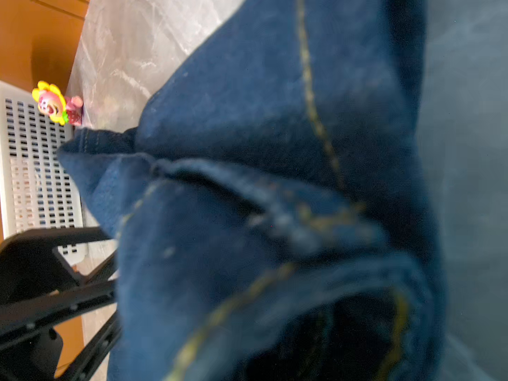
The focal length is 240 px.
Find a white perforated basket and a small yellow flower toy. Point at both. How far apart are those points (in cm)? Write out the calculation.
White perforated basket: pixel (37, 190), depth: about 39.5 cm
Small yellow flower toy: pixel (63, 108), depth: about 37.6 cm
Difference across the image: about 13.4 cm
Depth difference = 39.5 - 37.6 = 1.9 cm
Straight-line distance = sqrt(difference across the image^2 + depth difference^2) = sqrt(13.4^2 + 1.9^2) = 13.5 cm
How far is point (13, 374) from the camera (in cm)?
10.1
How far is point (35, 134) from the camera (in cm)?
40.1
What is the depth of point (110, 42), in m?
0.26
